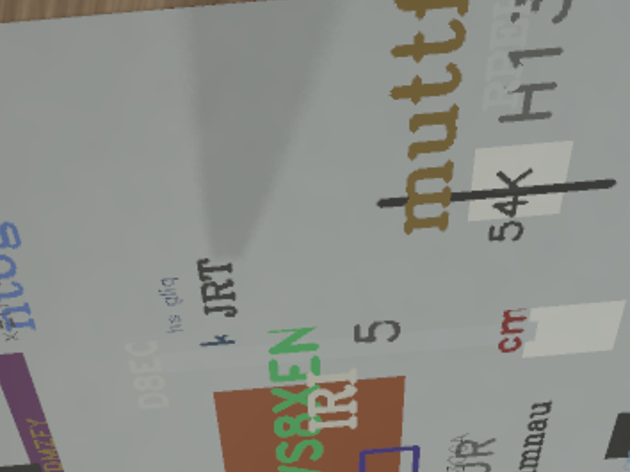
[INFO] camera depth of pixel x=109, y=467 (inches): 7
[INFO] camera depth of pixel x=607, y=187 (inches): 6
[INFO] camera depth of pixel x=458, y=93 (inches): 5
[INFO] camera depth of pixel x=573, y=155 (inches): 5
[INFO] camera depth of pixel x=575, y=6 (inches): 5
